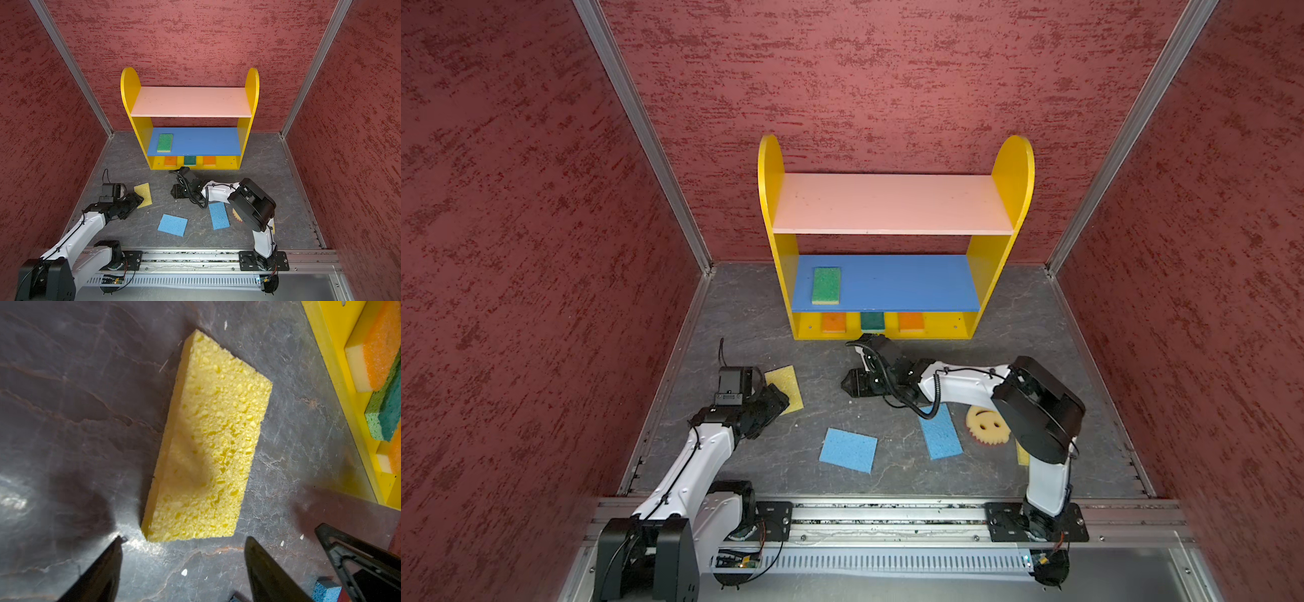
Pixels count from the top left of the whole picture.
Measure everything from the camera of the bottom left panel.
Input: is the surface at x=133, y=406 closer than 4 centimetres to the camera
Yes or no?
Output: no
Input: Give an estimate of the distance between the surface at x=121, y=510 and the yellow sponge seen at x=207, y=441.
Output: roughly 6.8 centimetres
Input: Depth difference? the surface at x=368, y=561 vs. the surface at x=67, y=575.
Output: 7.6 centimetres behind.
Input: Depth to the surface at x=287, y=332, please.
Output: Estimated at 16.3 centimetres.
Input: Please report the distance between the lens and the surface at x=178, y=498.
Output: It's about 10.5 centimetres away.
